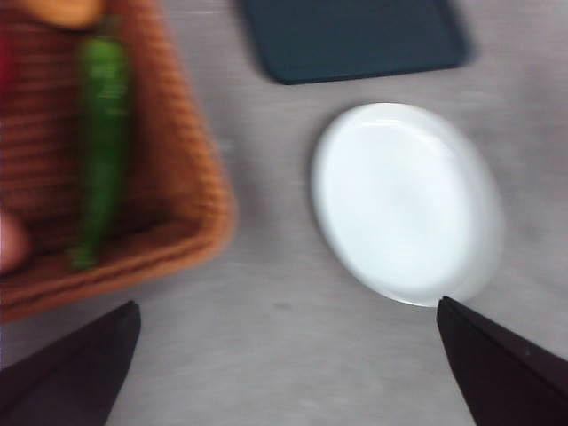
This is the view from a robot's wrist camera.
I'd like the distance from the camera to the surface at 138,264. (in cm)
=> About 23.1 centimeters.
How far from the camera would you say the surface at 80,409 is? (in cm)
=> About 9.4 centimeters.
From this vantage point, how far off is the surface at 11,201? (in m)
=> About 0.259 meters.
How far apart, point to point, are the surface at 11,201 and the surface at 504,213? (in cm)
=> About 43.5 centimeters.
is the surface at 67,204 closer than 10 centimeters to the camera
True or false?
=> False.
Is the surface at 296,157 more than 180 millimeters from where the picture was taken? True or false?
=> True.
